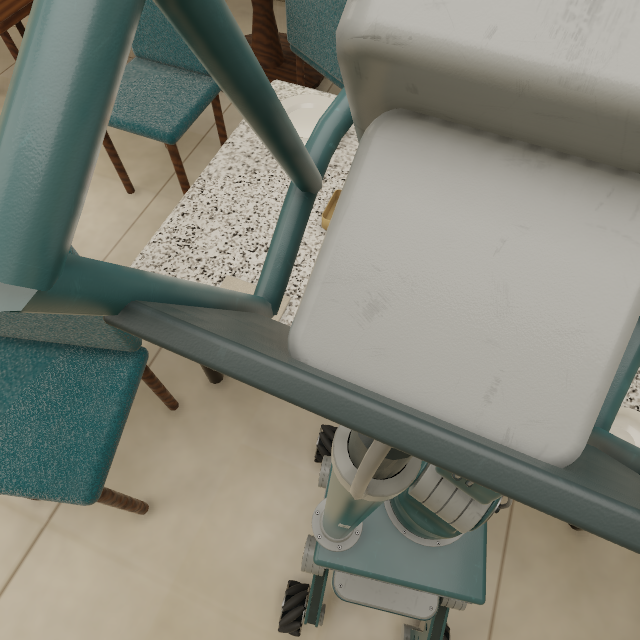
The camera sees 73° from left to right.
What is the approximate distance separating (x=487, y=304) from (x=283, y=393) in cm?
5.6

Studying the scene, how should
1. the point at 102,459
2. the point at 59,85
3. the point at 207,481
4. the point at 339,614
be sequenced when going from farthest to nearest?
the point at 207,481 → the point at 339,614 → the point at 102,459 → the point at 59,85

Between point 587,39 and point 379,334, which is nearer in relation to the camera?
point 587,39

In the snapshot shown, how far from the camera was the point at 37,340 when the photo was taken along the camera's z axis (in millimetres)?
1307

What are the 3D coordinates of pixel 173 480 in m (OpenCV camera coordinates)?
(-0.535, 0.586, 1.586)

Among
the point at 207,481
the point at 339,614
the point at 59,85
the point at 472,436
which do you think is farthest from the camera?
the point at 207,481

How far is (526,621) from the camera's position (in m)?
1.389

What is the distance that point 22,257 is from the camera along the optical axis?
3.24 inches

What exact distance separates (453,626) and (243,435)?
939mm

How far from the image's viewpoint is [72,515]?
152.5 centimetres

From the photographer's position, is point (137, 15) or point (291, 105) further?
point (291, 105)

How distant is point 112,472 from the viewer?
159.7 centimetres

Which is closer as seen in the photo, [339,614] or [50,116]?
[50,116]

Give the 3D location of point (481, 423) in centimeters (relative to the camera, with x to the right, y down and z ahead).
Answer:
(4.1, 2.6, 10.9)

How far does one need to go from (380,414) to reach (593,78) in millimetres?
82

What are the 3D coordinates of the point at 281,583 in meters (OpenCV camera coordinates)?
(-0.127, 0.869, 1.432)

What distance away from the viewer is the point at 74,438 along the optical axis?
1172mm

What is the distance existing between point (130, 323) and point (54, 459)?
127.0 centimetres

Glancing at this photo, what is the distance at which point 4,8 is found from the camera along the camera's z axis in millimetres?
2174

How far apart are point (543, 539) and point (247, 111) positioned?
178.2 centimetres

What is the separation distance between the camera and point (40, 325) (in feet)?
3.932

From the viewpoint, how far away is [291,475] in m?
1.600

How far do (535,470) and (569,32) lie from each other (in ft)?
0.299
